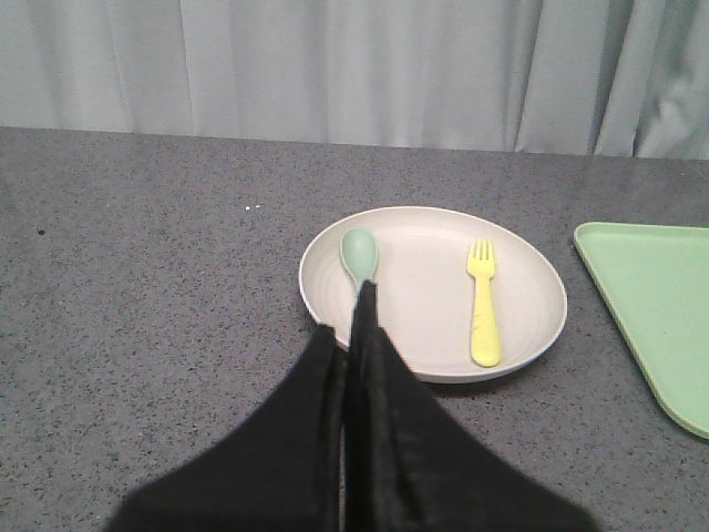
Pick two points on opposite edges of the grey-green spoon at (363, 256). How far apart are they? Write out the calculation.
Actual size ≈ 3.6 cm
Edges: (342, 264), (378, 252)
Apparent size = sqrt((378 - 342)^2 + (264 - 252)^2) = 38 px
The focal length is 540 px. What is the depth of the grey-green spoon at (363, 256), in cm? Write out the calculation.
Depth = focal length * actual size / apparent size = 540 * 3.6 / 38 = 51.2 cm
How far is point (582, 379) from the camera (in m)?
0.419
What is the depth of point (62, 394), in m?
0.388
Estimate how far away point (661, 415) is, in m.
0.395
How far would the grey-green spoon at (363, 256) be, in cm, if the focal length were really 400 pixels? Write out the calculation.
Depth = focal length * actual size / apparent size = 400 * 3.6 / 38 = 37.9 cm
